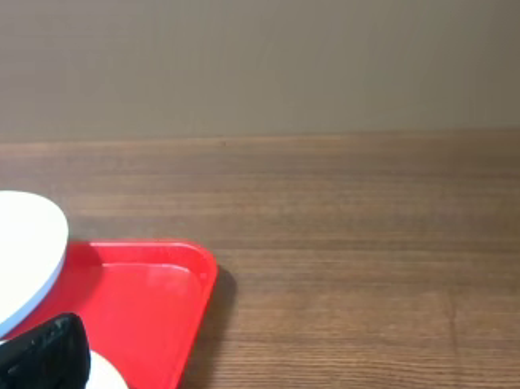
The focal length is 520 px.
Tell me the along-axis distance from the gripper's tips to the tray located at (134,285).
A: 5.5 inches B: 9.3 inches C: 15.8 inches
B
left or right for the tray
A: left B: right
A
